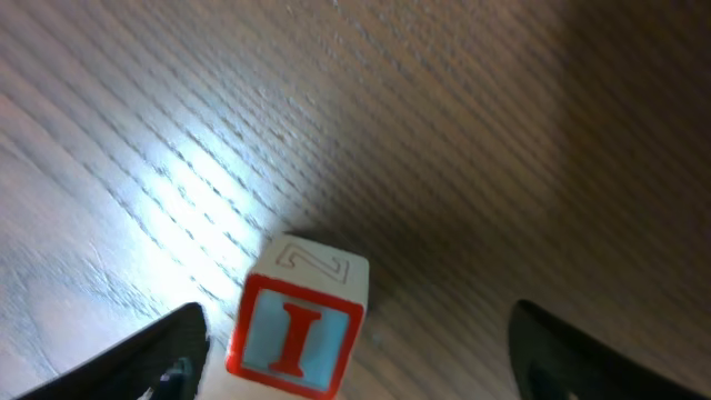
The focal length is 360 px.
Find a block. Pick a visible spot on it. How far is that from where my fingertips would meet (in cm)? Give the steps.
Where the fingertips would meet: pixel (351, 330), depth ≈ 9.5 cm
Block: pixel (304, 293), depth ≈ 8.7 cm
Ahead = object depth - fingertip depth = 8.7 - 9.5 = -0.8 cm
Right of the fingertips ≈ -1.1 cm
Down from the fingertips ≈ -1.2 cm
Distance = √(ahead² + right² + down²) = √((-0.8)² + (-1.1)² + (-1.2)²) = 1.8 cm
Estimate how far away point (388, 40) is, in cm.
10.2
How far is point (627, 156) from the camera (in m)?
0.105
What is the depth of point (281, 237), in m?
0.113
